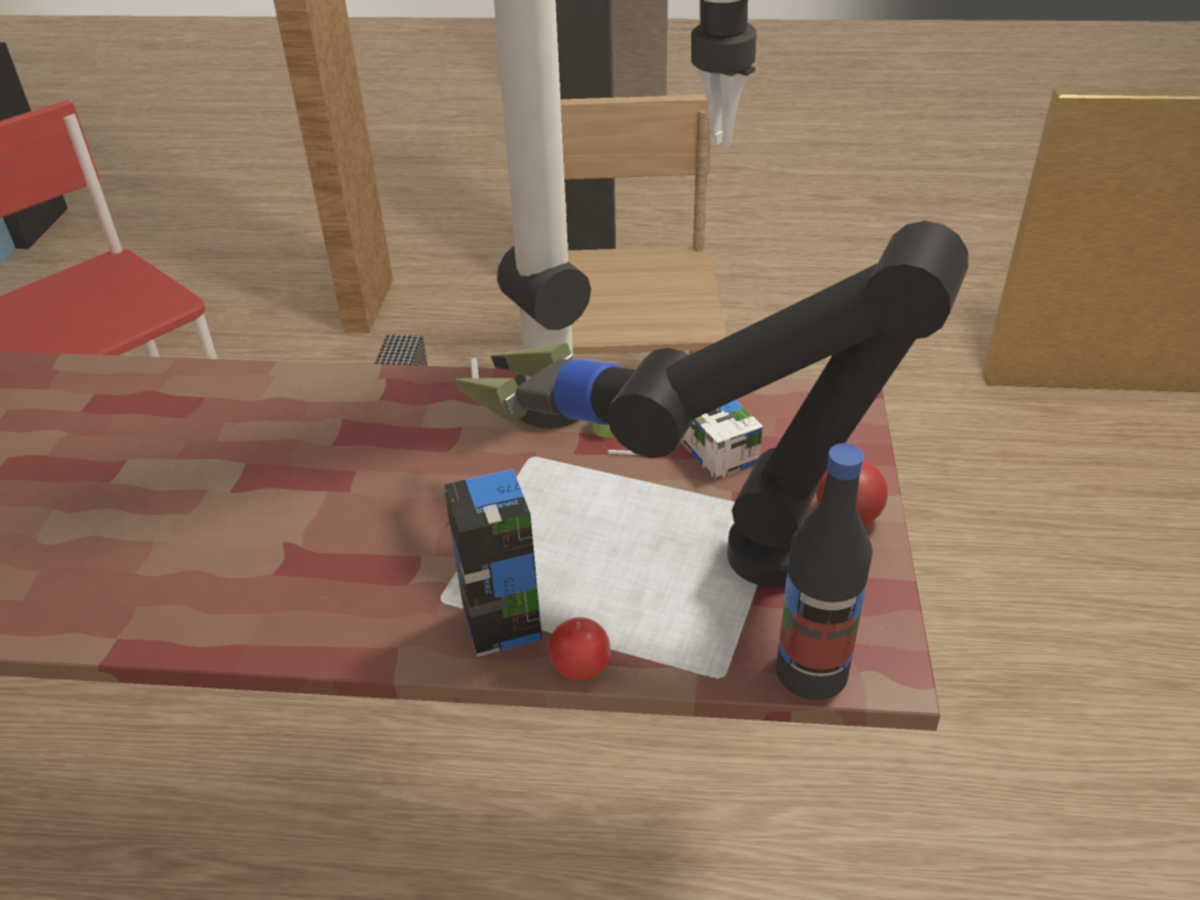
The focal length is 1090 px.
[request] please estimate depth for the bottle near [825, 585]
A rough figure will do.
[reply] 3 ft
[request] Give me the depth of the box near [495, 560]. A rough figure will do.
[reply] 4 ft
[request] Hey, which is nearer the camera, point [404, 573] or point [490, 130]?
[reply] point [404, 573]
